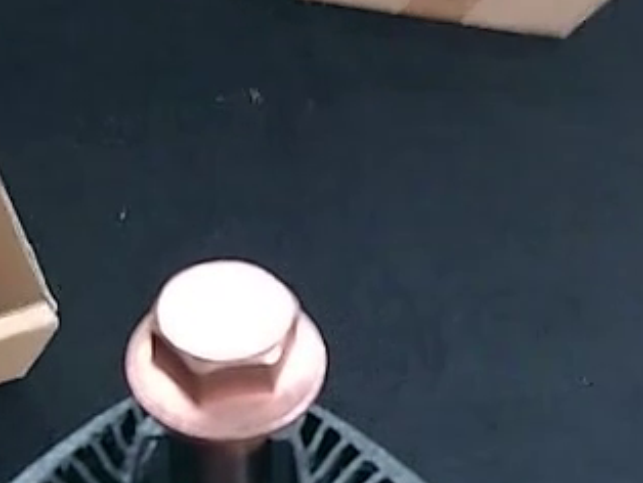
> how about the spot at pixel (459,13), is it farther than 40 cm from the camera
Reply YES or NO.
YES
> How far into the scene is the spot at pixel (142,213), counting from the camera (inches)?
Looks like 14.8 in.
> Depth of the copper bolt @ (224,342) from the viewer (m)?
Roughly 0.106 m from the viewpoint.
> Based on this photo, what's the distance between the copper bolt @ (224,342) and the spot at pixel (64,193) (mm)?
About 275 mm apart.
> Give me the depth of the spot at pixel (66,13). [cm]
The depth is 43.5 cm.
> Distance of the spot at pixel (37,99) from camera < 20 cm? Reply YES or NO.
NO
